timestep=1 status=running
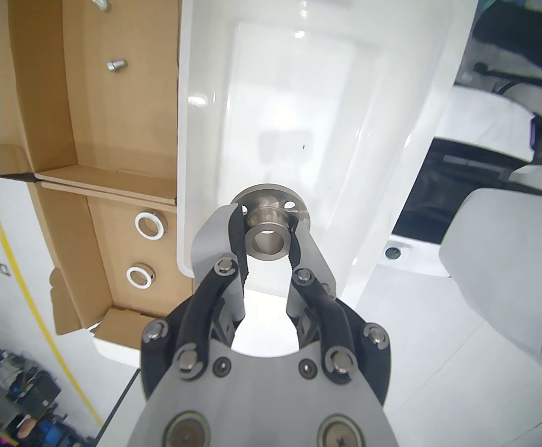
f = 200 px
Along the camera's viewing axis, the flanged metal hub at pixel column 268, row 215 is 13 centimeters out.
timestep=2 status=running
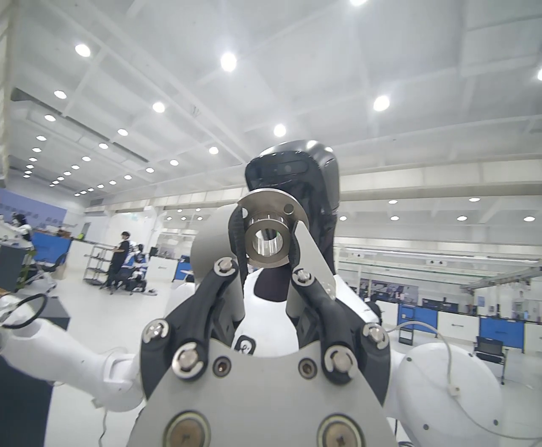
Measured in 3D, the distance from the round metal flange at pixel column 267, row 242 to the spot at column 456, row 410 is 29 centimeters.
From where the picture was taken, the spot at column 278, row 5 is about 284 centimeters away.
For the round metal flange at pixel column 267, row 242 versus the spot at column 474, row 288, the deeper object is the spot at column 474, row 288.
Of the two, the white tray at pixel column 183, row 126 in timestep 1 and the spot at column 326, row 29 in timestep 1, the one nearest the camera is the white tray at pixel column 183, row 126 in timestep 1.
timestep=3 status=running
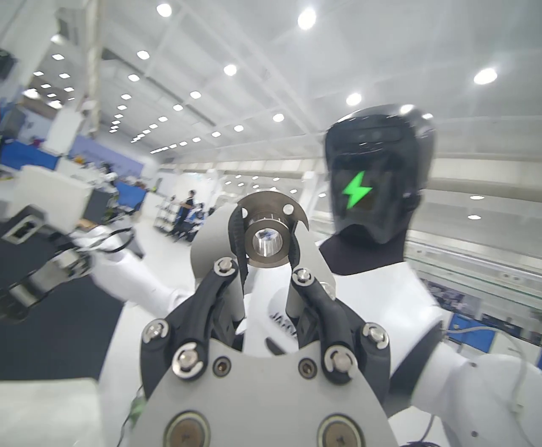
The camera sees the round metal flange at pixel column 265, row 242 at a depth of 14 centimeters.
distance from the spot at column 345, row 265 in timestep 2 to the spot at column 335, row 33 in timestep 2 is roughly 698 centimeters
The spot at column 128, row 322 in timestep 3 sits 189 centimeters from the camera.
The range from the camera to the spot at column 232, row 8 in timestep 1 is 21 centimeters.
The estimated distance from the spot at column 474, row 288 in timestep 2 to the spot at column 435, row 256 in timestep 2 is 156 centimeters.
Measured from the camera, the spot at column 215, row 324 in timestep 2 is 8 centimeters away.
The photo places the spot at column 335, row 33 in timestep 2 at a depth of 312 centimeters.
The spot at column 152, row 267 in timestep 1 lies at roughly 38 centimeters from the camera.
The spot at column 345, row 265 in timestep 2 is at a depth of 787 centimeters.
